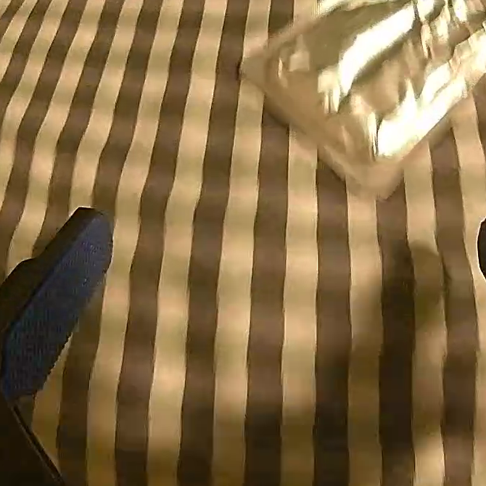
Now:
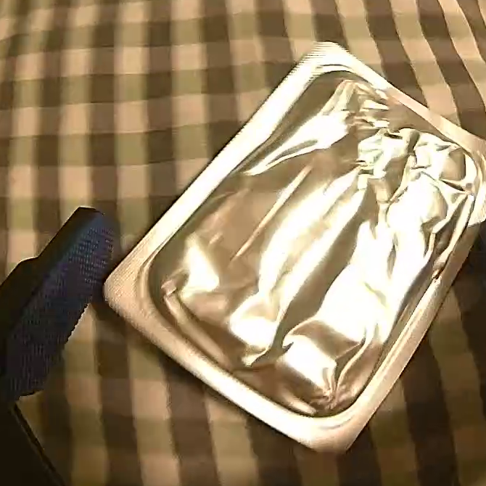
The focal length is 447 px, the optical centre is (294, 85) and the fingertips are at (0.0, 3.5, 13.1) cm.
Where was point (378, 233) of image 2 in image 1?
[419, 45]
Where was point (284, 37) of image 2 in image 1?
out of view
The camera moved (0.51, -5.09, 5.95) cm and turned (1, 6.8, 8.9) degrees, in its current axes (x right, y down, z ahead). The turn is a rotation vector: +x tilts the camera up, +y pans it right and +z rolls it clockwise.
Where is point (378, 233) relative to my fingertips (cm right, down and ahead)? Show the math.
In image 1: (419, 45)
Lens distortion: small
Corrected for the turn = (419, 45) rotated by (-1, -6.8, -8.9) degrees = (357, 39)
Shift in y = 39 − 233 = -194 px
Pixels from centre = 39 − 85 = -46 px
Depth = (focal length × move down − pixels from centre × move ahead) ÷ shift = (447 × (-5.09) − (-46) × 5.95) ÷ (-194) = (-2275.23 − (-273.7)) ÷ (-194) = -2001.53 ÷ (-194) = 10.3 cm
Right of the camera ≈ 2.1 cm
Down from the camera ≈ 3.6 cm
Offset = (right, down, depth) − fingertips = (2.1, 3.6, 10.3) − (0.0, 3.5, 13.1) = (2.1, 0.1, -2.8) cm
Between the fingers? maybe
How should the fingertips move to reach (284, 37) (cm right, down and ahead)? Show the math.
In image 1: out of view, so can't triangulate
Depth by eye ≈ 13.8 cm
Right of the camera = (x − centre x) × depth ÷ focal length = (284 − 294) × 13.8 ÷ 447 = -0.3 cm
Down from the camera = (y − centre y) × depth ÷ focal length = (37 − 85) × 13.8 ÷ 447 = -1.5 cm
Offset = (right, down, depth) − fingertips = (-0.3, -1.5, 13.8) − (0.0, 3.5, 13.1) = (-0.3, -5.0, 0.7) cm
Between the fingers? no
